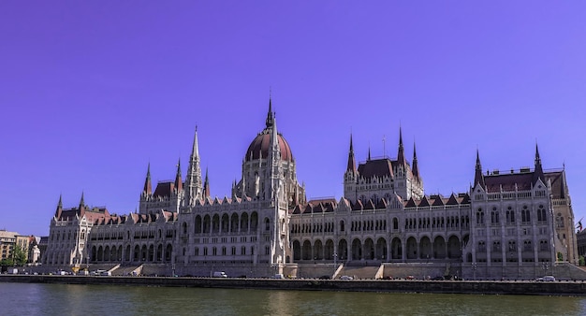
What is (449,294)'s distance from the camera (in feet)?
252

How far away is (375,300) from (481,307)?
12860 millimetres

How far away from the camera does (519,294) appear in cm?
7519

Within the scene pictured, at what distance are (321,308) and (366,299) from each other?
36.5 feet

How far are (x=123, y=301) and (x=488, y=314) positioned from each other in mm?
41288

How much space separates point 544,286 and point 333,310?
32.1 metres

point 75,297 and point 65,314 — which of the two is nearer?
point 65,314

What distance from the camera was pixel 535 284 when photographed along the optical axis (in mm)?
75000

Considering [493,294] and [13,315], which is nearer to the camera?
[13,315]

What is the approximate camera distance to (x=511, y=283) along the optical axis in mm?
76062

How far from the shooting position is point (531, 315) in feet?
174

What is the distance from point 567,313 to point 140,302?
45499mm

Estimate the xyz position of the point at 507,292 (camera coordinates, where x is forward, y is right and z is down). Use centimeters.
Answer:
(7588, 2772, 1733)

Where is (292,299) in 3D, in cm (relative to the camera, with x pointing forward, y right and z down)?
(7169, -6, 1729)

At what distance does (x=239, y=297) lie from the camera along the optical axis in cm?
7475

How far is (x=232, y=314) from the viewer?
2188 inches

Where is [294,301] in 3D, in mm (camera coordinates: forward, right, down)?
(69188, 165, 16907)

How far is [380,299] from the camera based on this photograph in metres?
70.4

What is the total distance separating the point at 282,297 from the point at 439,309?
22577 mm

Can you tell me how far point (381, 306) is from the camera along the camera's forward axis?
62.7 meters
